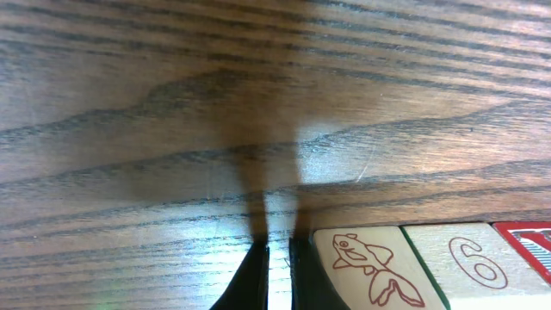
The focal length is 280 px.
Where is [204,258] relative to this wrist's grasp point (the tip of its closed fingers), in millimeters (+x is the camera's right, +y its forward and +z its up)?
(-24, 1, -2)

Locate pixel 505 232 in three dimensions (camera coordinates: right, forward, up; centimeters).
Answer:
(7.8, 9.4, -2.6)

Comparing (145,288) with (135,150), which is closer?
(135,150)

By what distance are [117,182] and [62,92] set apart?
1.04 inches

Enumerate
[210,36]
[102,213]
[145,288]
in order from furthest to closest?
[145,288]
[102,213]
[210,36]

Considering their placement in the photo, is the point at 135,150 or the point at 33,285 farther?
the point at 33,285

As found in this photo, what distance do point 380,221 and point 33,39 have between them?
102 millimetres

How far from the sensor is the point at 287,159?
0.250 ft

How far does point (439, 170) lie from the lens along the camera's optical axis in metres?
0.08

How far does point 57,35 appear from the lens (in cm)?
5.6

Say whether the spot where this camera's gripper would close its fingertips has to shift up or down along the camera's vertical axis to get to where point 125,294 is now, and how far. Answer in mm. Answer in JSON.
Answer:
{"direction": "down", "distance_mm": 19}

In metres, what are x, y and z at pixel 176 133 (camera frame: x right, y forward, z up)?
(-0.025, 0.070, 0.006)

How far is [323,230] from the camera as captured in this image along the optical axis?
92 millimetres

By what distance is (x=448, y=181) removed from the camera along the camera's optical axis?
0.277 feet

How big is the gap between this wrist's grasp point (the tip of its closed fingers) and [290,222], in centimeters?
1.5

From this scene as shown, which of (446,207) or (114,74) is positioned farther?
(446,207)

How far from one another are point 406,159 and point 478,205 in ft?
0.12

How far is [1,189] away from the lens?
75 mm

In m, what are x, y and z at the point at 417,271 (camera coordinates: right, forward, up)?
(0.042, 0.082, -0.034)

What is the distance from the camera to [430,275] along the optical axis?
81mm

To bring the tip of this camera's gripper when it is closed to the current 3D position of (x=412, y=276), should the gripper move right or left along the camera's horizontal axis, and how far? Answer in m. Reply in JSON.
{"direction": "right", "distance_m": 0.040}

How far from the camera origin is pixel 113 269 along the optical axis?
9.6 cm

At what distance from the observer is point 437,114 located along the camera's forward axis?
72 millimetres

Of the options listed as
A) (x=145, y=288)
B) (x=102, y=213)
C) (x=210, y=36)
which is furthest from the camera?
(x=145, y=288)

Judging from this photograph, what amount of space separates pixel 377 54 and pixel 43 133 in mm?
81

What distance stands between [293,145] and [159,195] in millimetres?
41

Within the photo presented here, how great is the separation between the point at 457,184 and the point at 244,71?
72 mm
